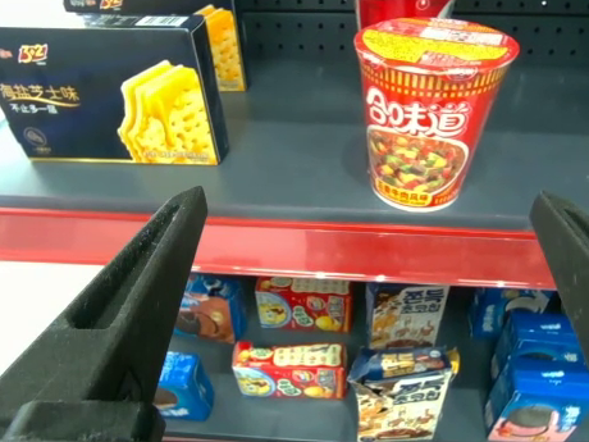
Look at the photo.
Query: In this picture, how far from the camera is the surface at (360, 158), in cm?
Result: 33.4 cm
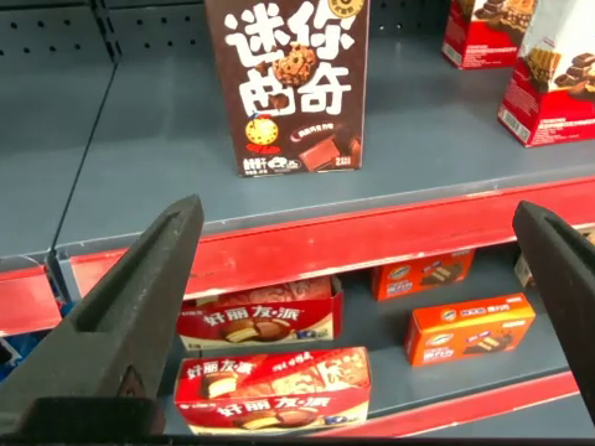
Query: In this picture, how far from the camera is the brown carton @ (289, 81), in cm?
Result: 25.0 cm
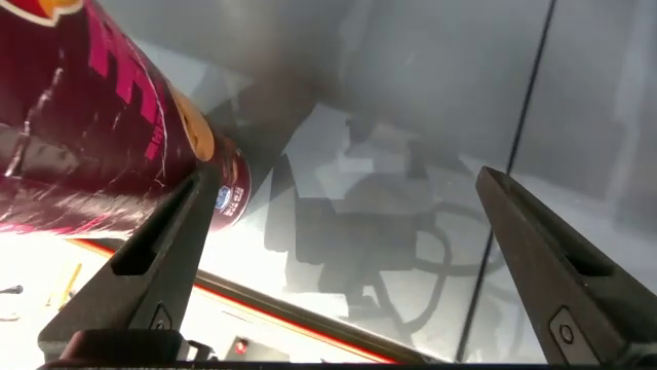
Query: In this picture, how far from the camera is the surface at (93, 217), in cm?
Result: 8.4 cm
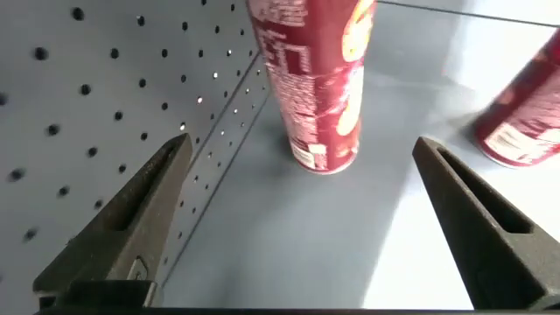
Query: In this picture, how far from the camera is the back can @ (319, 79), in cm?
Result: 14.9 cm
